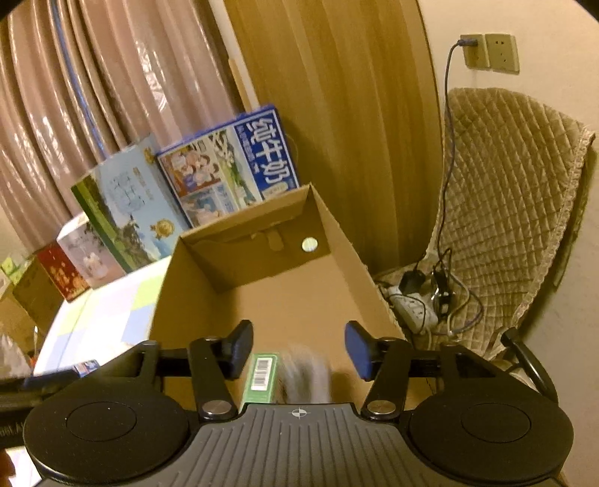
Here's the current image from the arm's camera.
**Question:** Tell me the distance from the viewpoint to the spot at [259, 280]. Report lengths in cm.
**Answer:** 46.4 centimetres

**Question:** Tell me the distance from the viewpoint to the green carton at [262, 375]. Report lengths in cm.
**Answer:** 24.5 centimetres

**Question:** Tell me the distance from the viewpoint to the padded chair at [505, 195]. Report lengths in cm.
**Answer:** 48.4 centimetres

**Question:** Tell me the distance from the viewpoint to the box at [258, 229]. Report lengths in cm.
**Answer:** 40.7 centimetres

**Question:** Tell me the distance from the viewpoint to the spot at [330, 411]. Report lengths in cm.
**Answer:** 5.7 centimetres

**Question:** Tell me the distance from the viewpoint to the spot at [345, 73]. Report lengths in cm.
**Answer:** 57.7 centimetres

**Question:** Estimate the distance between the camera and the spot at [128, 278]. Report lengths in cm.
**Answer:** 61.1 centimetres

